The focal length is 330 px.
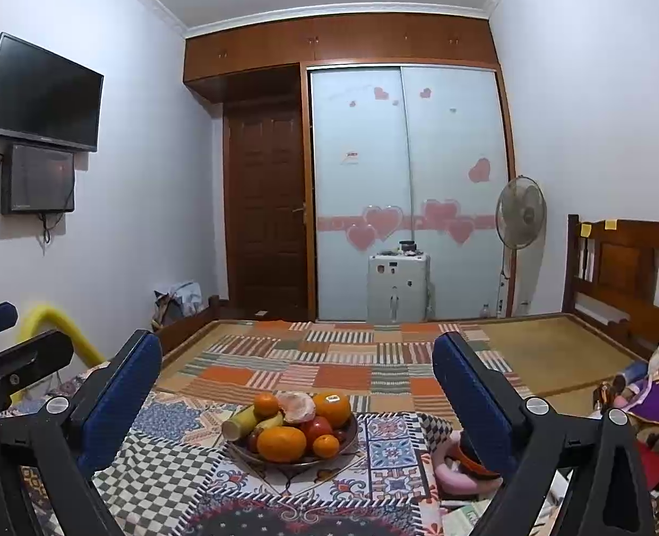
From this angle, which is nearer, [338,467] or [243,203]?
[338,467]

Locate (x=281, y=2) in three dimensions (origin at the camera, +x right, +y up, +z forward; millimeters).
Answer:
(-313, 2033, 1958)

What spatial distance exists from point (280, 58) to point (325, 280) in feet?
5.70

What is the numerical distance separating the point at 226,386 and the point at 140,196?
59.34 inches

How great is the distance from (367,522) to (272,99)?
323.4 cm

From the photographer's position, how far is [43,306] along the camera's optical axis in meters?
1.07

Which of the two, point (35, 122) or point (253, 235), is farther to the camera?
point (253, 235)

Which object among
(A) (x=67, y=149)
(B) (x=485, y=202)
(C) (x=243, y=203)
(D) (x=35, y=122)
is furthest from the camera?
(C) (x=243, y=203)

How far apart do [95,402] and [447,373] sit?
4.24 inches

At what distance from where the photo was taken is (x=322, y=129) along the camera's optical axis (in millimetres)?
2291

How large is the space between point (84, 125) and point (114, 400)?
5.743 ft

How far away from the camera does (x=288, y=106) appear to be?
285.0 centimetres

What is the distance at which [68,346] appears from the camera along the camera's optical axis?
0.12 meters

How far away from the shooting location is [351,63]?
7.026 ft

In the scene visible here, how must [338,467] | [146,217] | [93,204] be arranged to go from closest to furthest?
[338,467] → [93,204] → [146,217]

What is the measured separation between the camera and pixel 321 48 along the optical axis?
2134mm

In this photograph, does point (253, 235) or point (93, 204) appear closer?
point (93, 204)

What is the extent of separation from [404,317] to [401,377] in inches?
39.26

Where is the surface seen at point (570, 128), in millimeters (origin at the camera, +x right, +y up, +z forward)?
(1326, 705, 1332)

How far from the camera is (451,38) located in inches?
79.75

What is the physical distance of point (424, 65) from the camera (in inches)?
82.53

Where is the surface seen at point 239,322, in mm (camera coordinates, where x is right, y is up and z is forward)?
(-452, -280, 1633)

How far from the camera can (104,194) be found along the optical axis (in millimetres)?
1520
